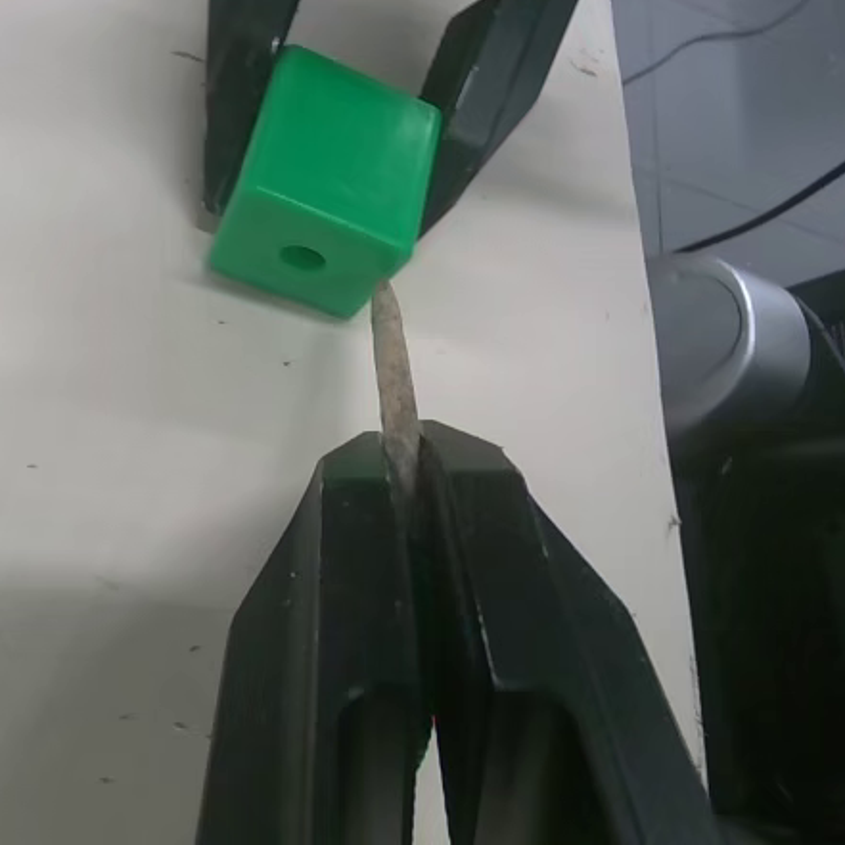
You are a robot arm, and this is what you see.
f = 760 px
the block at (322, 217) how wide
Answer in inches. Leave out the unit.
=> 1.1
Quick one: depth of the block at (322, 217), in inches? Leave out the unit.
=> 4.4
